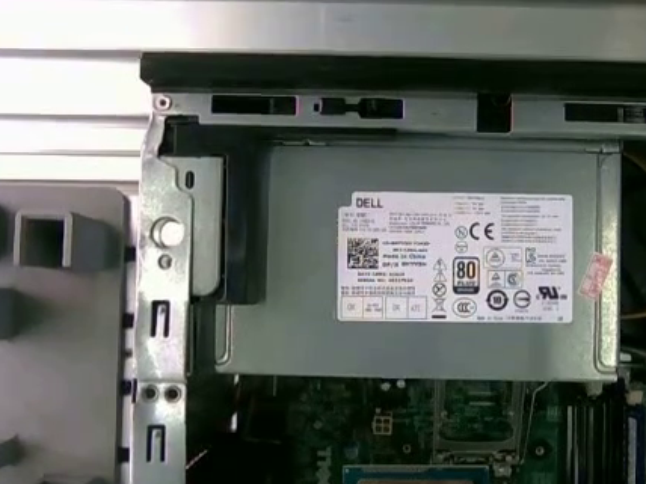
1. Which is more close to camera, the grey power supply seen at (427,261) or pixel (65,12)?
The grey power supply seen at (427,261) is the nearer one.
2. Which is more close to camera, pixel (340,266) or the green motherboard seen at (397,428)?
Pixel (340,266) is the nearer one.
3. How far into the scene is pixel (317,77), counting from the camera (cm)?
Somewhere near 19.0 centimeters.
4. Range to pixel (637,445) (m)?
0.288 meters.
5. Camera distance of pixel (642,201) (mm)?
About 337 millimeters from the camera.
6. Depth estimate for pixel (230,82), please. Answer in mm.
It's 194 millimeters away.
